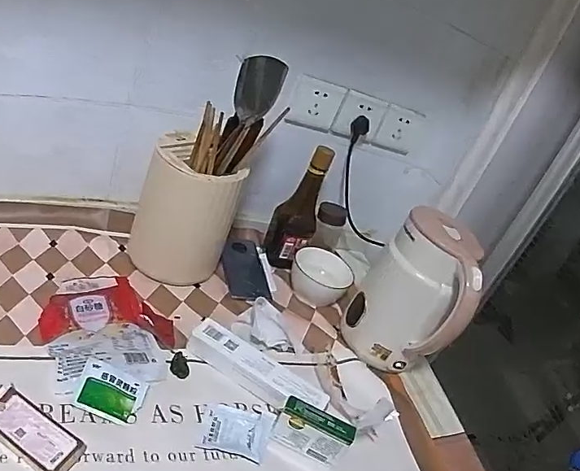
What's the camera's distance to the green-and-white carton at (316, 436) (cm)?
roughly 58.6 centimeters
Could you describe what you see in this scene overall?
A cluttered surface against a pale wall holds a beige utensil holder, a dark bottle, a white bowl, and a white and pink electric kettle. Various packets and boxes are scattered in front of them. A row of power sockets is mounted on the wall behind, with one black plug inserted.
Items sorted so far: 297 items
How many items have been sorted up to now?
So far, 297 items have been sorted.
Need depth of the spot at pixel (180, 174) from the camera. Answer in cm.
roughly 69.0 centimeters
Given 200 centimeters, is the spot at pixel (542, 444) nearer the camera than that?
yes
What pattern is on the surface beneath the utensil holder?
It has a checkered pattern of brown and pale pinkish diamonds.
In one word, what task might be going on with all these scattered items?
Tidying
